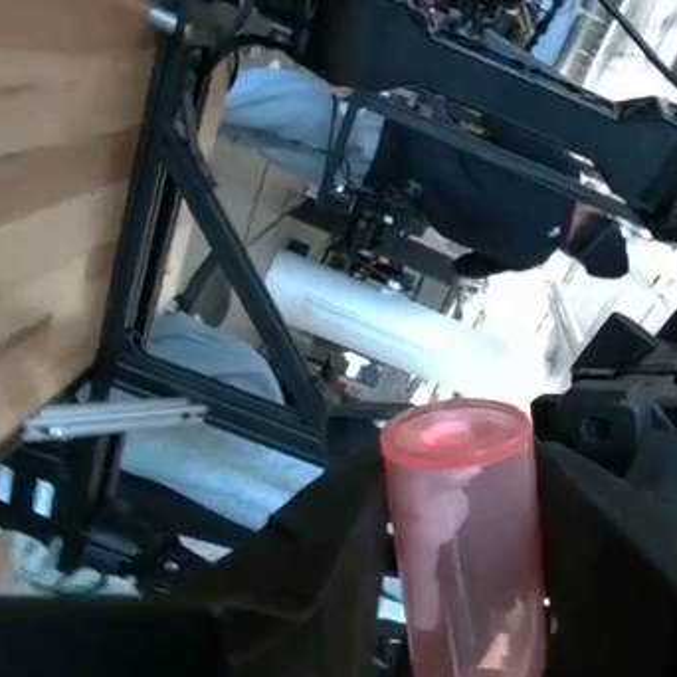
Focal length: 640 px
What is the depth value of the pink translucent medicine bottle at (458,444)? 0.094 m
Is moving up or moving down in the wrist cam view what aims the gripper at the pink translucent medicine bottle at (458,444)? Up
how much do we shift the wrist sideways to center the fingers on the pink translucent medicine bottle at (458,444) 0.003 m to the left
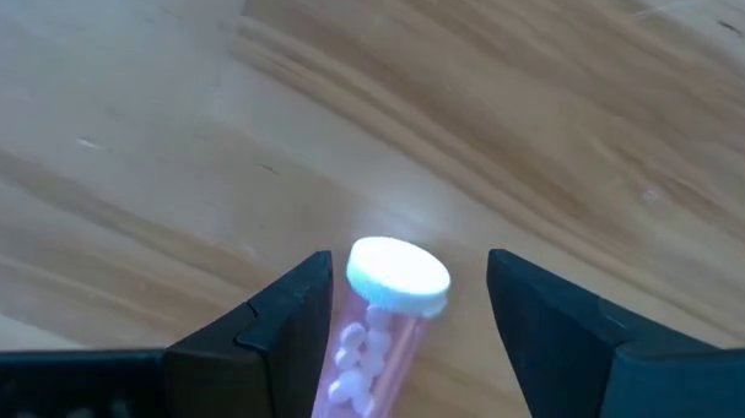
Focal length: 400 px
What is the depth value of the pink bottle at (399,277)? 0.105 m
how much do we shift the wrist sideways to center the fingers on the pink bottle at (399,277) 0.005 m to the left
